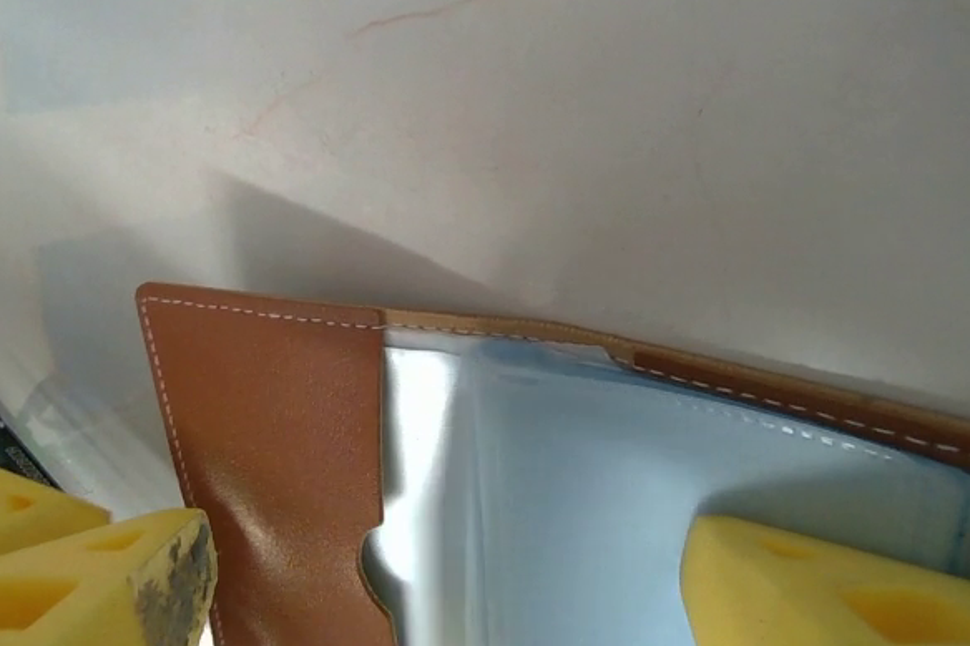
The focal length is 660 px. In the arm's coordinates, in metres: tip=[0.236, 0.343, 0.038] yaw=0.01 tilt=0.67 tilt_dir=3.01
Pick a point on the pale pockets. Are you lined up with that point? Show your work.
Pale pockets: at (578, 523)
Where the gripper would land, going straight down: (519, 480)
Gap right in the image: about 0.010 m
Gap up in the image: about -0.005 m
Image right, in the arm's axes = (cos(yaw), sin(yaw)) = (cos(0.01), sin(0.01)) = (1.000, 0.010)
Image up, in the arm's axes = (-sin(yaw), cos(yaw)) = (-0.010, 1.000)
Move = gap right * image right + gap up * image up = 0.010 * (1.000, 0.010) + (-0.005) * (-0.010, 1.000) = (0.010, -0.005) m
New position = tip + move = (0.236, 0.343) + (0.010, -0.005) = (0.246, 0.338) m
Length of the move = sqrt(0.010^2 + (-0.005)^2) = 0.011 m
Lined up (within 0.02 m)? 0.011 < 0.02, so yes
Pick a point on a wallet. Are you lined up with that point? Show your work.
Wallet: at (271, 475)
Where the gripper would land, going straight down: (519, 480)
Gap right in the image: about -0.051 m
Gap up in the image: about -0.015 m
Image right, in the arm's axes = (cos(yaw), sin(yaw)) = (cos(0.01), sin(0.01)) = (1.000, 0.010)
Image up, in the arm's axes = (-sin(yaw), cos(yaw)) = (-0.010, 1.000)
Move = gap right * image right + gap up * image up = -0.051 * (1.000, 0.010) + (-0.015) * (-0.010, 1.000) = (-0.051, -0.016) m
New position = tip + move = (0.236, 0.343) + (-0.051, -0.016) = (0.185, 0.327) m
Length of the move = sqrt((-0.051)^2 + (-0.016)^2) = 0.053 m
Lined up (within 0.02 m)? 0.053 >= 0.02, so no
